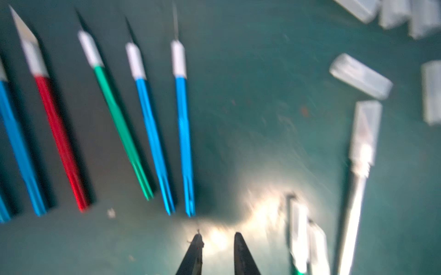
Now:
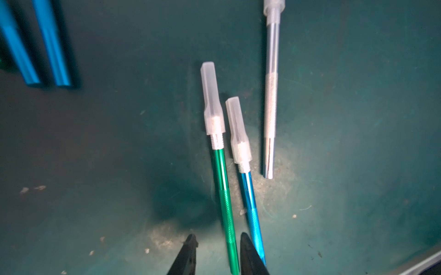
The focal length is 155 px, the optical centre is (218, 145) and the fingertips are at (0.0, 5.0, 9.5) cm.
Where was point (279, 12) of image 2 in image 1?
[369, 166]
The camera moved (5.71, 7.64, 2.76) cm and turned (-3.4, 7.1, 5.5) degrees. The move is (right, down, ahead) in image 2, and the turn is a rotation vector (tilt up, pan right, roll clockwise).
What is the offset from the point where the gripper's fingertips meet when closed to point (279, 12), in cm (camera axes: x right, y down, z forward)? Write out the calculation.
Match in image 1: (369, 166)
Lens distortion: small
Without the rotation = (369, 166) rotated by (3.4, -7.1, -5.5) degrees = (336, 143)
Parallax in y = 143 - 12 = 131 px
Pixels from centre = 143 - 145 = -2 px
Depth = (focal length × move down - pixels from centre × move ahead) / parallax = (155 × 7.64 - (-2) × 2.76) / 131 = (1184.2 - (-5.52)) / 131 = 1189.72 / 131 = 9.1 cm
Right of the camera ≈ 3.6 cm
Down from the camera ≈ -7.3 cm
From the fingertips = (right, down, depth) - fingertips = (3.6, -7.3, 9.1) - (0.0, 5.0, 9.5) = (3.6, -12.3, -0.4) cm
Between the fingers? no
